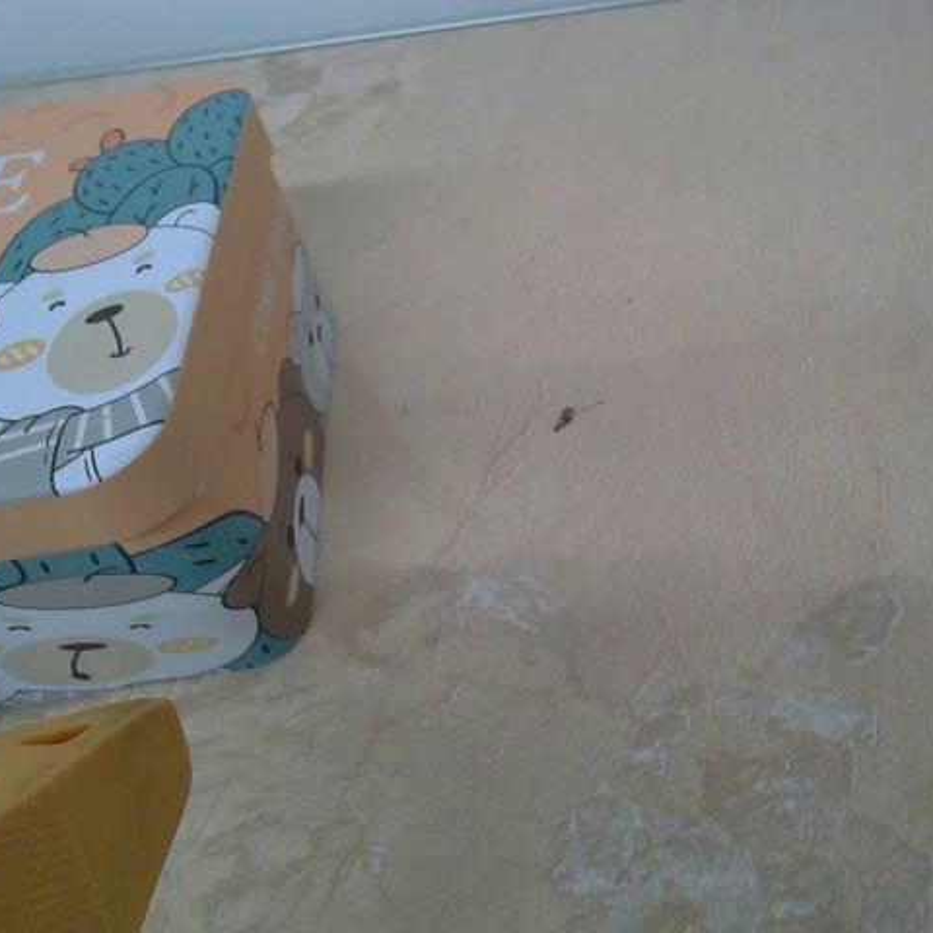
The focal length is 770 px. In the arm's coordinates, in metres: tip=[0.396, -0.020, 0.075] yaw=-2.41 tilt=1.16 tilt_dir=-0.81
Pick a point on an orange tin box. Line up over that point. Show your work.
Orange tin box: pixel (119, 389)
Where the gripper would land: (593, 856)
Error right in the picture ≈ -0.072 m
Error up in the picture ≈ 0.054 m
Picture right, in the arm's axes = (cos(yaw), sin(yaw)) = (cos(-2.41), sin(-2.41)) = (-0.744, -0.668)
Picture up, in the arm's axes = (-sin(yaw), cos(yaw)) = (0.668, -0.744)
Move = error right × picture right + error up × picture up = -0.072 × (-0.744, -0.668) + 0.054 × (0.668, -0.744) = (0.090, 0.008) m
Goal = tip + move = (0.396, -0.020) + (0.090, 0.008) = (0.486, -0.012) m
Distance to move = √(0.090² + 0.008²) = 0.090 m
Already lined up (within 0.02 m)? 0.090 ≥ 0.02, so no
